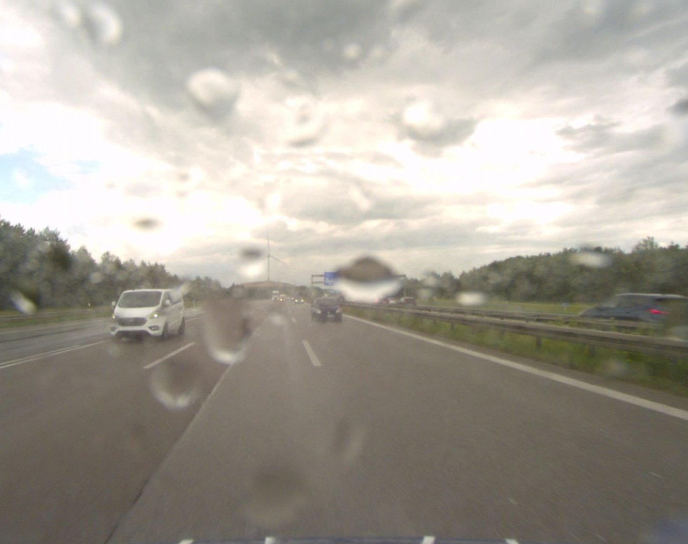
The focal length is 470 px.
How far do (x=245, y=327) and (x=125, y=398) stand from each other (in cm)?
1636

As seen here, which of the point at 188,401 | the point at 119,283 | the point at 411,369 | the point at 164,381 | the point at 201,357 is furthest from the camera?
the point at 119,283

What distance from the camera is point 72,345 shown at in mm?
15924

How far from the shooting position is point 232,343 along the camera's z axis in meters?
16.1

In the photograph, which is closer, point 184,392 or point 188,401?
point 188,401

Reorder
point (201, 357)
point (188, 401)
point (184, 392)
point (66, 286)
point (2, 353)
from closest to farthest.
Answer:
point (188, 401)
point (184, 392)
point (201, 357)
point (2, 353)
point (66, 286)

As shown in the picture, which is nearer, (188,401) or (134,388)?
(188,401)

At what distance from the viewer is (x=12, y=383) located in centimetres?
870

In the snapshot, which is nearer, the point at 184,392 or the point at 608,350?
the point at 184,392

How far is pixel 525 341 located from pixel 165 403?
1000 cm

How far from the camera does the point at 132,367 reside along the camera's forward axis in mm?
10887

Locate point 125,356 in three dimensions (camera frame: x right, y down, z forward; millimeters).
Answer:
(-6418, 2462, 12738)

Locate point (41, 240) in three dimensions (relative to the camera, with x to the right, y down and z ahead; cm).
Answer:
(-3415, -359, 4833)

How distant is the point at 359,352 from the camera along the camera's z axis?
13.3m

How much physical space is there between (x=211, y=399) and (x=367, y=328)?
14.8 metres

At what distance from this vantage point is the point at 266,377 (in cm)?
937

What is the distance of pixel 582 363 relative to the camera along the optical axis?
10191 millimetres

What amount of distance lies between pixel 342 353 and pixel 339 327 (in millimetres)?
9779

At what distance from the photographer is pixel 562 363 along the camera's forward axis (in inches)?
411

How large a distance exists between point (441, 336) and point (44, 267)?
46.9 metres

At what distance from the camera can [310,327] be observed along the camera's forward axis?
889 inches

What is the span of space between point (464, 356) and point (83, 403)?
29.3 ft

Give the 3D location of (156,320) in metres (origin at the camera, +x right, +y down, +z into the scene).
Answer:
(-6.83, 1.74, 15.95)
